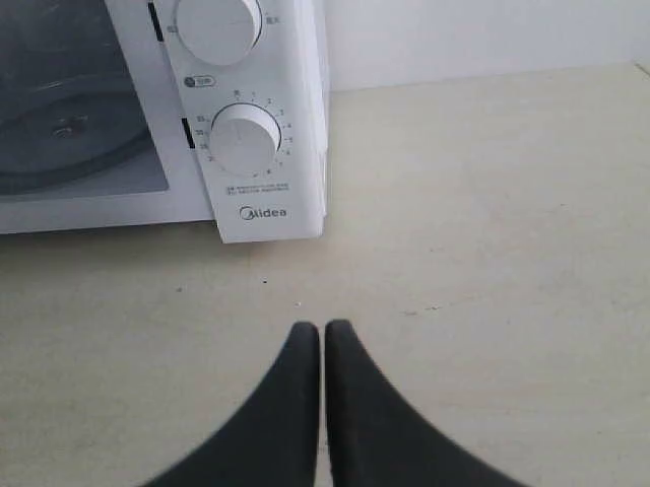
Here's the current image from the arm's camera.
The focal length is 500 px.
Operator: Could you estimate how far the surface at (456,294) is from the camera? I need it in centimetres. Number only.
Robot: 35.6
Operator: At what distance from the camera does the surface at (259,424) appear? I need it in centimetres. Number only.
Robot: 7.4
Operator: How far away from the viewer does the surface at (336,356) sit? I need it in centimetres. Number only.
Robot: 9.6
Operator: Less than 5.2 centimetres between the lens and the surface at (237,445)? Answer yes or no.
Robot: No
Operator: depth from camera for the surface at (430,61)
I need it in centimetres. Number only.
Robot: 62.5
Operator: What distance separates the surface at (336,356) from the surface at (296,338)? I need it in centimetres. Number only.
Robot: 1.1
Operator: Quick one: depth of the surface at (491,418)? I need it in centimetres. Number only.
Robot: 28.0
